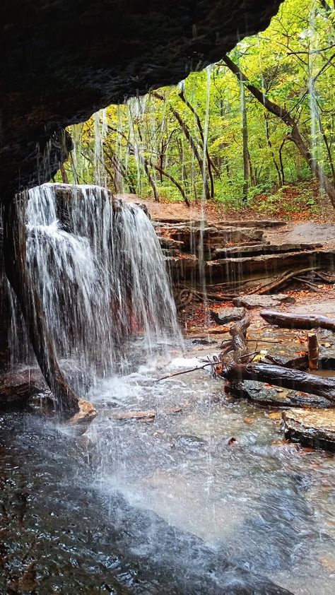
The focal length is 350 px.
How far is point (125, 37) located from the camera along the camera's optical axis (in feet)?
6.77

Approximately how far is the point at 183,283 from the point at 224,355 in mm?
5319

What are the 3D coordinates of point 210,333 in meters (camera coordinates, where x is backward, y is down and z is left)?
(-9.23, 0.97, -1.14)

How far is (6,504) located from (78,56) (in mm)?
3296

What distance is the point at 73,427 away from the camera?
14.7 feet

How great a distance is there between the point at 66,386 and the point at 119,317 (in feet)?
14.5

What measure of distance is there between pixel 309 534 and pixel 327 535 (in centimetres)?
13

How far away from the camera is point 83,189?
883cm

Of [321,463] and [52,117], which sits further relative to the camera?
[321,463]

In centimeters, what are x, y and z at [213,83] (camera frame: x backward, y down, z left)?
(-1958, -1216, -258)

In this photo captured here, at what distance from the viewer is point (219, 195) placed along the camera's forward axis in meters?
21.3

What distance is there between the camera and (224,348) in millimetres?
7109

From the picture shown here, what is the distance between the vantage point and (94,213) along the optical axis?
9031mm

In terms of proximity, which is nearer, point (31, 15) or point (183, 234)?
point (31, 15)

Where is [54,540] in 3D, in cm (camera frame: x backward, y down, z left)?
(-241, 170, 79)

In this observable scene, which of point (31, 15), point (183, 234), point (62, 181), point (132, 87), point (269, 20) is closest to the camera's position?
point (31, 15)

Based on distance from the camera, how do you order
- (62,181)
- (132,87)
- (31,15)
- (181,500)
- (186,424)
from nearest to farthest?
(31,15) → (132,87) → (181,500) → (186,424) → (62,181)

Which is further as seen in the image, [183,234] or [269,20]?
[183,234]

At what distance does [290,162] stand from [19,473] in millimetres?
25819

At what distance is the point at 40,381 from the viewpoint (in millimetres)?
5562

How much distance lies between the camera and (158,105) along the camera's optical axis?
17.8 metres

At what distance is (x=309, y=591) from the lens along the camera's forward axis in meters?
2.19

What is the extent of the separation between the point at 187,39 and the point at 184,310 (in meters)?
9.19
